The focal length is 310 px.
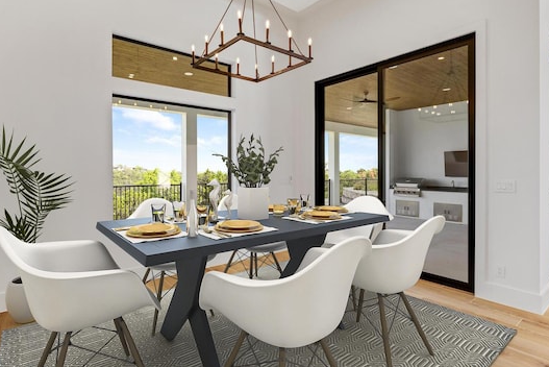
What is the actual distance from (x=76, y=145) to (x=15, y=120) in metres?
0.49

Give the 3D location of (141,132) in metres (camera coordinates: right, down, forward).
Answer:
(-1.48, -0.56, 3.36)

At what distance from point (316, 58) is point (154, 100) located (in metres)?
2.29

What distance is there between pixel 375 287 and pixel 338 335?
63cm

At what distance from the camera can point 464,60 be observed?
301 cm

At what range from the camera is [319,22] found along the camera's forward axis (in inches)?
168

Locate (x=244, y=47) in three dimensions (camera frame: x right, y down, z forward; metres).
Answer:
(-0.40, -1.78, 4.02)

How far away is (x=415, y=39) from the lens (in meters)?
3.26

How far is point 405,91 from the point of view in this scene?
3.51 m

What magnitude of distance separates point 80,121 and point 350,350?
2883 millimetres

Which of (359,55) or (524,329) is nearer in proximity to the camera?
(524,329)

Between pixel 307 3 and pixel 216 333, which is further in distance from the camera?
pixel 307 3

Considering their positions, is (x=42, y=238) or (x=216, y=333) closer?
(x=216, y=333)

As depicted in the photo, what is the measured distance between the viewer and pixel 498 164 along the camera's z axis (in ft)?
9.16

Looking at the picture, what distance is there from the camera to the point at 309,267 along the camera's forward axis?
1.21 metres

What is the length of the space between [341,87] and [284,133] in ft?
3.25

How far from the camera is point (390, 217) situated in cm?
245

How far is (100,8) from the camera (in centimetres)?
285

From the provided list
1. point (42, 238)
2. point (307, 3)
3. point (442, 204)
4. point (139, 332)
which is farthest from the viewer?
point (307, 3)

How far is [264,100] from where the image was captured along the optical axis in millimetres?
4236

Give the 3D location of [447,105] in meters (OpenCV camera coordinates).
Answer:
(1.70, -0.77, 3.19)

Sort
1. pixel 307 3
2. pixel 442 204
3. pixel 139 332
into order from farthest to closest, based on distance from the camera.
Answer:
pixel 307 3
pixel 442 204
pixel 139 332

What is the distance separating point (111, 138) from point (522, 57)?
3.67 metres
